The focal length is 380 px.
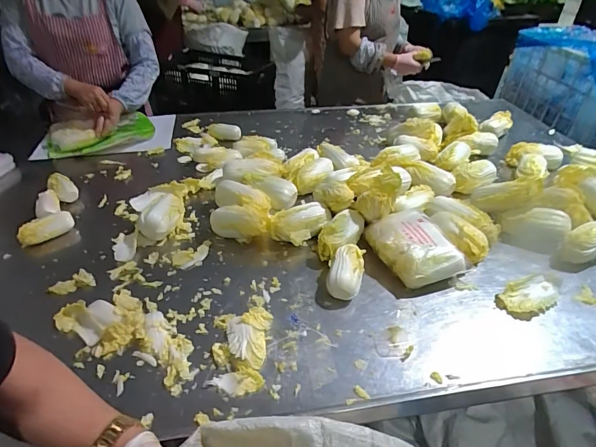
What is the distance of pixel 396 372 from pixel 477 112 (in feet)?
4.086

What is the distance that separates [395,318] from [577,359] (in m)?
0.298

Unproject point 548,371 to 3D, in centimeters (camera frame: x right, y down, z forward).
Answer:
(40.6, 24.0, 61.7)

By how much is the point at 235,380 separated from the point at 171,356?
4.61 inches

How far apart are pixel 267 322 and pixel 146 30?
112.9 centimetres

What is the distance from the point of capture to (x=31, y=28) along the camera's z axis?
45.66 inches

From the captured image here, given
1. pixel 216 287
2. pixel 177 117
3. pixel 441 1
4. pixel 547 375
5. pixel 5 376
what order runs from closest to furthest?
pixel 5 376
pixel 547 375
pixel 216 287
pixel 177 117
pixel 441 1

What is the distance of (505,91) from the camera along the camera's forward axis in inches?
71.55

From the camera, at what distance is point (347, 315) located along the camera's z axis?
2.330ft

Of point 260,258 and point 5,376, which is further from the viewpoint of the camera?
point 260,258

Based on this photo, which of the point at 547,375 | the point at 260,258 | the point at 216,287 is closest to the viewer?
the point at 547,375

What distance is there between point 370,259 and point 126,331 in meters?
0.482

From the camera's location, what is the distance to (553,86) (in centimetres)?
154.8

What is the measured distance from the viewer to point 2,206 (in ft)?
3.192

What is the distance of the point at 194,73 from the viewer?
1.953 metres

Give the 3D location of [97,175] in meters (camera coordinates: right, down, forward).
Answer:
(-0.583, -0.140, 1.107)

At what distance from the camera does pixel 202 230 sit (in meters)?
0.901

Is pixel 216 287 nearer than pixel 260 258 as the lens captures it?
Yes

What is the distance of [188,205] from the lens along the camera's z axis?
0.992 meters

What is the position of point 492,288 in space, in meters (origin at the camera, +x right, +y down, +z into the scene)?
(0.392, 0.131, 0.768)

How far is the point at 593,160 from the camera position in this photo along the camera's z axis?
1.088 m

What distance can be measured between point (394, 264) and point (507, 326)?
8.91 inches

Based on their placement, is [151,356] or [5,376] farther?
[151,356]
